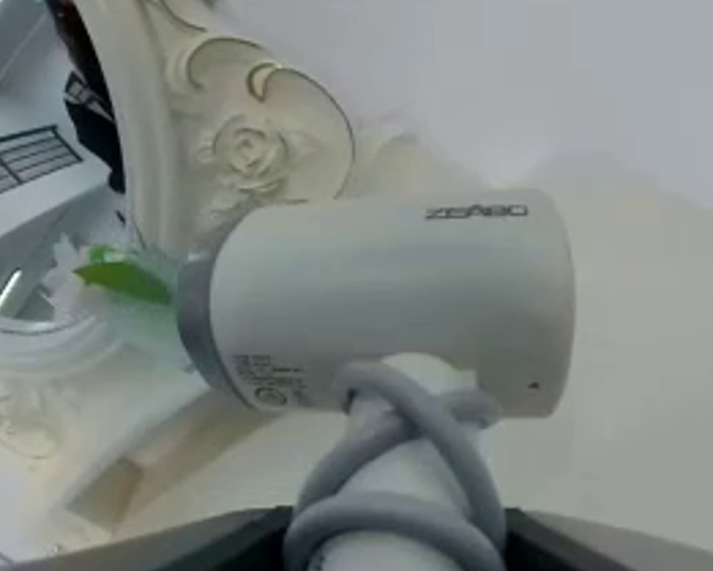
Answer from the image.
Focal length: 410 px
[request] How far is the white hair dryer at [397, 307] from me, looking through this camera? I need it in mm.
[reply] 105 mm.
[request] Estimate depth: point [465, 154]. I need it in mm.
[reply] 347 mm.
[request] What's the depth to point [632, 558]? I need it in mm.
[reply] 61 mm.
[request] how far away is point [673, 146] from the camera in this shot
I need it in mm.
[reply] 350 mm.
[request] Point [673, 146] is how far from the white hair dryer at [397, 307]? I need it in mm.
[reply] 430 mm.
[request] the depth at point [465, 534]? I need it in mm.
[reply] 76 mm.
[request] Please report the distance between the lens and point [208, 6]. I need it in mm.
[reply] 284 mm.
